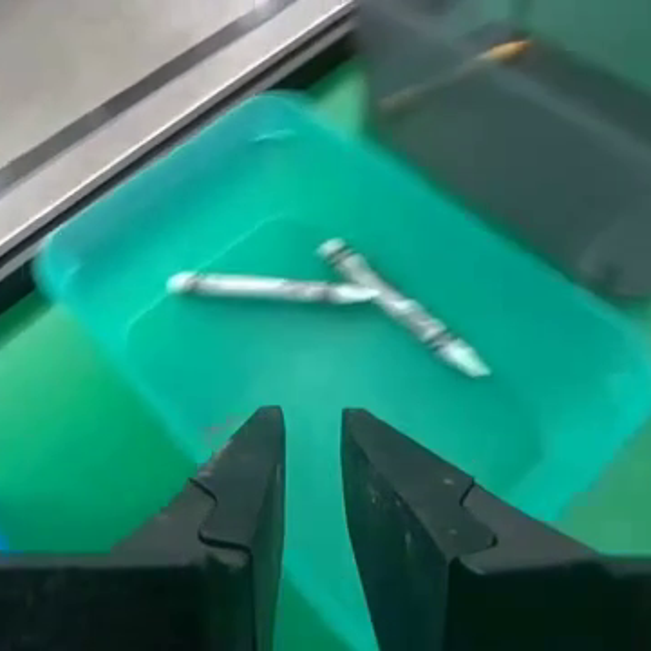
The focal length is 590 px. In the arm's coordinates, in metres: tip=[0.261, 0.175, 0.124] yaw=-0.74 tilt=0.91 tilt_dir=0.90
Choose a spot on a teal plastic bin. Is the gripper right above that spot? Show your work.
Teal plastic bin: pixel (268, 187)
Where the gripper would land: (321, 563)
Error right in the image ≈ -0.015 m
Error up in the image ≈ 0.163 m
Image right, in the arm's axes = (cos(yaw), sin(yaw)) = (cos(-0.74), sin(-0.74)) = (0.738, -0.674)
Image up, in the arm's axes = (-sin(yaw), cos(yaw)) = (0.674, 0.738)
Move = error right × image right + error up × image up = -0.015 × (0.738, -0.674) + 0.163 × (0.674, 0.738) = (0.099, 0.130) m
Target = tip + move = (0.261, 0.175) + (0.099, 0.130) = (0.360, 0.305) m
Length of the move = √(0.099² + 0.130²) = 0.163 m
Lined up (within 0.02 m)? 0.163 ≥ 0.02, so no
